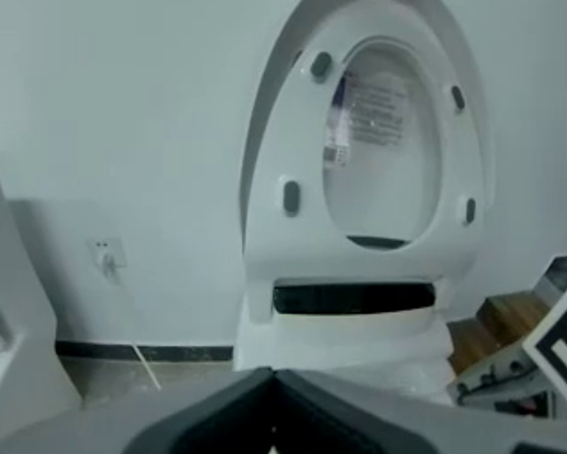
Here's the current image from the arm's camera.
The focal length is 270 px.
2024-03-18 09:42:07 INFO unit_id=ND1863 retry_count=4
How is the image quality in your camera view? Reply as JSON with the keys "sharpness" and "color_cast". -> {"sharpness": "somewhat soft", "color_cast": "slightly cool, bluish-green"}
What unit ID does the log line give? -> ND1863
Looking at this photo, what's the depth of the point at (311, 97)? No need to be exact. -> ~13 inches
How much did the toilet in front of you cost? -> I can't tell the toilet's price from this photo.
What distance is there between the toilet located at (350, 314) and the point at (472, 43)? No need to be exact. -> ~24 inches
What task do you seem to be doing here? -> I seem to be working at a toilet with its seat raised, perhaps to lower the seat or clean it, though the exact task isn't clear.
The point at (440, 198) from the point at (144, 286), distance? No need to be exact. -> ~26 inches
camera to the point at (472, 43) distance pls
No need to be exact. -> ~17 inches
